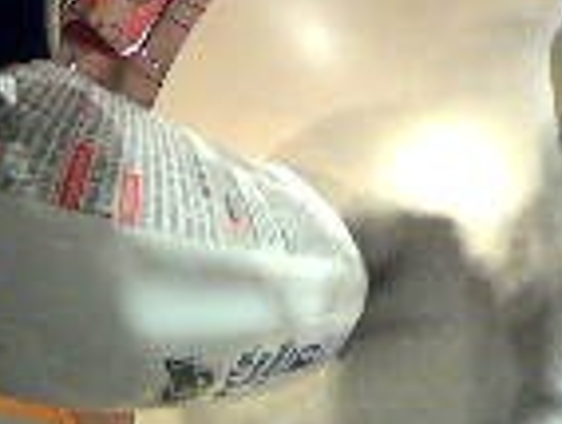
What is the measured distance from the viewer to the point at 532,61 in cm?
9.1

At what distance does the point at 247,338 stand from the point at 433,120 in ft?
0.364

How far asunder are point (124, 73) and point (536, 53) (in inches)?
121.89

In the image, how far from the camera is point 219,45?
0.230m

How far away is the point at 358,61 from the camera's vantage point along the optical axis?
14.6 centimetres

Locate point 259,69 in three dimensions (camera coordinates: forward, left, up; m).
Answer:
(0.191, 0.018, 0.094)

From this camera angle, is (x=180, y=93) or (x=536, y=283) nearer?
(x=536, y=283)

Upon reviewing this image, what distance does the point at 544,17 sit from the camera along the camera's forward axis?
0.089 m

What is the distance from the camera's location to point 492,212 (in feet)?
0.305

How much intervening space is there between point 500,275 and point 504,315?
1.5 centimetres

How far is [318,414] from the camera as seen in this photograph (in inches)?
4.67

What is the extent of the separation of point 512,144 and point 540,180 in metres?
0.019

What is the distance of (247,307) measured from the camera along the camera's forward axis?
76mm

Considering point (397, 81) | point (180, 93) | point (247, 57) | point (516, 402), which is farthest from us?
point (180, 93)

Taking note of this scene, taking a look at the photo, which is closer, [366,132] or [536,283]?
[536,283]

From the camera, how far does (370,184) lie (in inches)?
4.98

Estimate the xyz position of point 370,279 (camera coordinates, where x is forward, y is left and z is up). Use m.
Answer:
(0.117, -0.035, -0.028)

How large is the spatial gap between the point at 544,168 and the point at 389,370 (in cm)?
10.1

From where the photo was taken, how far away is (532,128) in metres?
0.088

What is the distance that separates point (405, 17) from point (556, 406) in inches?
7.74

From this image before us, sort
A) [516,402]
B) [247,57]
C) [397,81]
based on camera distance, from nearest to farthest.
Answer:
[516,402] < [397,81] < [247,57]

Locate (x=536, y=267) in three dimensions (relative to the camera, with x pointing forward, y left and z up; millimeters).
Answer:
(79, -89, -21)
